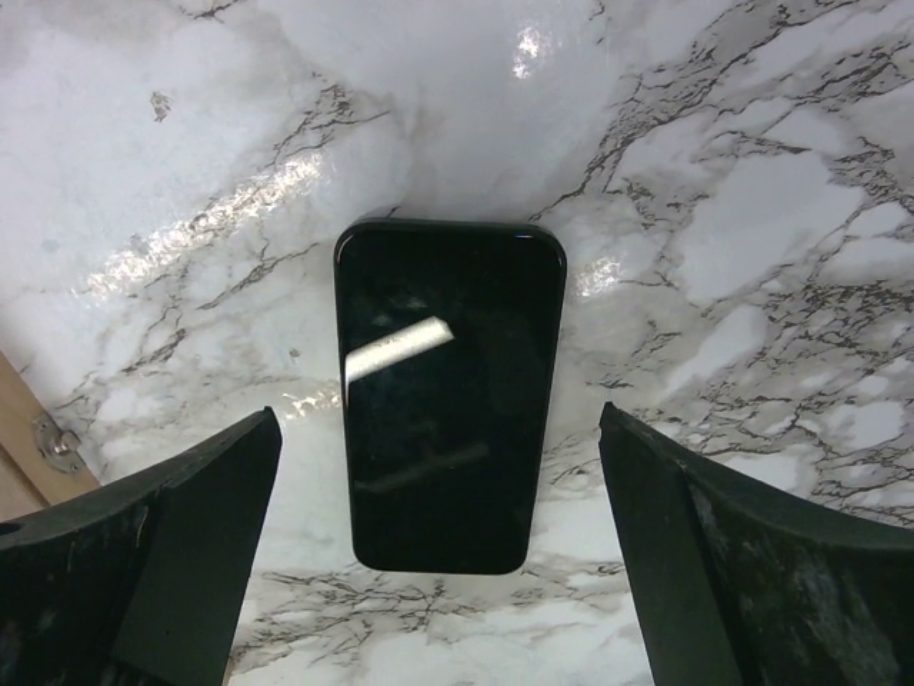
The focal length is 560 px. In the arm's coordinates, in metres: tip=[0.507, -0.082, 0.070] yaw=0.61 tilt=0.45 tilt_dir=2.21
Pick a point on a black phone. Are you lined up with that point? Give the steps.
Black phone: at (447, 393)
Spot straight below the gripper: (443, 353)
Offset right in the image ≈ 0.001 m
Offset up in the image ≈ -0.016 m
Image right, in the arm's axes = (cos(yaw), sin(yaw)) = (cos(0.61), sin(0.61)) = (0.820, 0.573)
Image up, in the arm's axes = (-sin(yaw), cos(yaw)) = (-0.573, 0.820)
Move = offset right × image right + offset up × image up = 0.001 × (0.820, 0.573) + (-0.016) × (-0.573, 0.820) = (0.010, -0.013) m
Goal = tip + move = (0.507, -0.082) + (0.010, -0.013) = (0.517, -0.095) m
Length of the move = √(0.010² + (-0.013)²) = 0.016 m
Lined up (within 0.02 m)? 0.016 < 0.02, so yes
